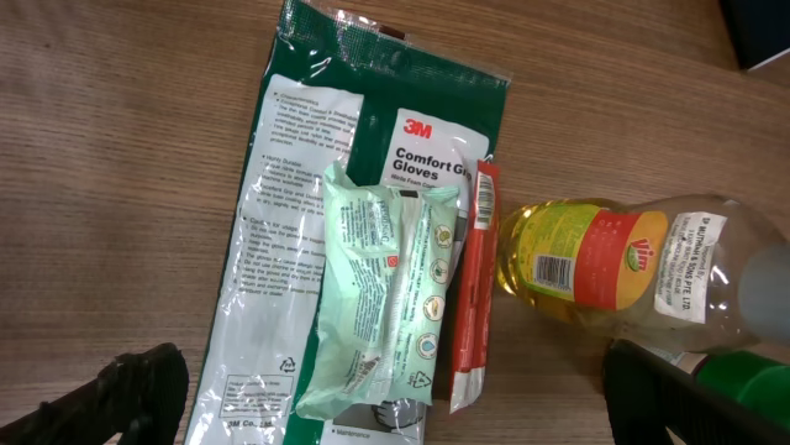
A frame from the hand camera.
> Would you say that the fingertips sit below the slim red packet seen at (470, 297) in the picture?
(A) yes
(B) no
A
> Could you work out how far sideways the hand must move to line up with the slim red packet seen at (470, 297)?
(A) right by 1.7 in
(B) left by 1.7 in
A
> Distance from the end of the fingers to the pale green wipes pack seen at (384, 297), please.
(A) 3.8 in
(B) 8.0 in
A
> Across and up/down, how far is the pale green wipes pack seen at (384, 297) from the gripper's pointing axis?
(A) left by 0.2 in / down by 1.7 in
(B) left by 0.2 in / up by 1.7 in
A
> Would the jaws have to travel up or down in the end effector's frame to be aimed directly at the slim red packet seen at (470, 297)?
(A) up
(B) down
B
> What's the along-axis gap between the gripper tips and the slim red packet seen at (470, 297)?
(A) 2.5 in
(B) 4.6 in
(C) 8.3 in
B
